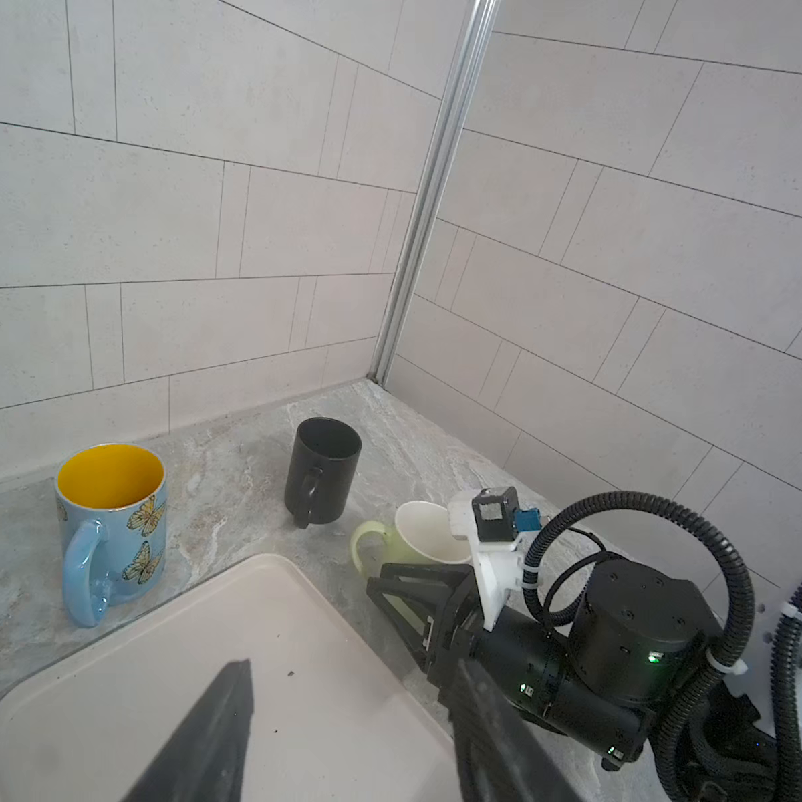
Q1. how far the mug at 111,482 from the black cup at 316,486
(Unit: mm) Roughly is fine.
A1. 203 millimetres

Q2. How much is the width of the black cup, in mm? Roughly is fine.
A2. 74 millimetres

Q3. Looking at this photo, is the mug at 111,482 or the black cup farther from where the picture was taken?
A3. the black cup

